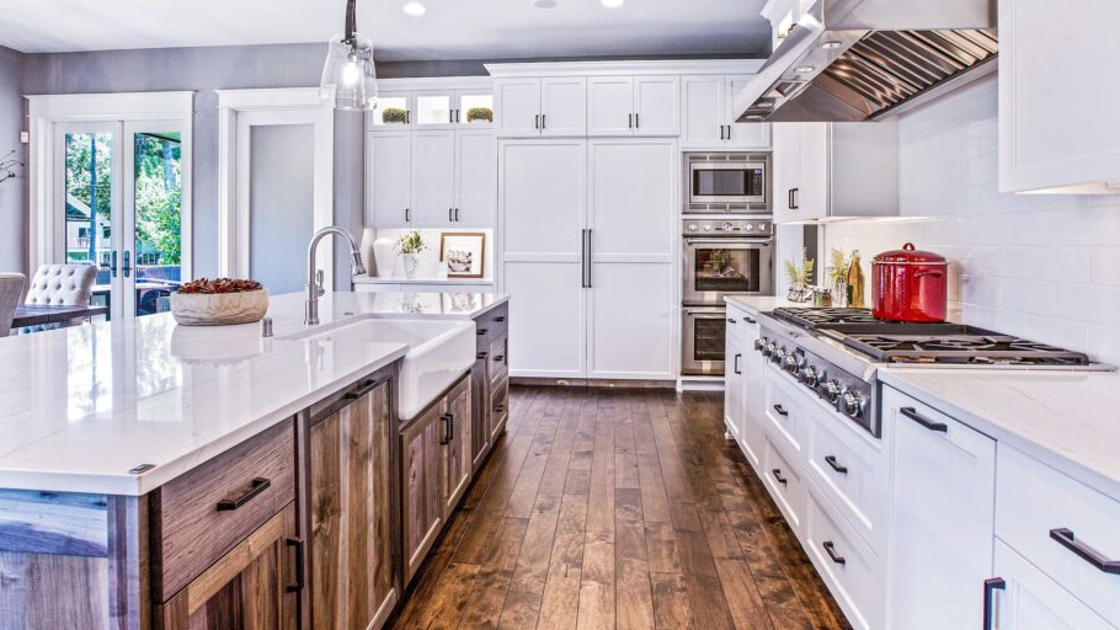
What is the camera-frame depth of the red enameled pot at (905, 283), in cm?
225.0
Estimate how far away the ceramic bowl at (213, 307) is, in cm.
205.5
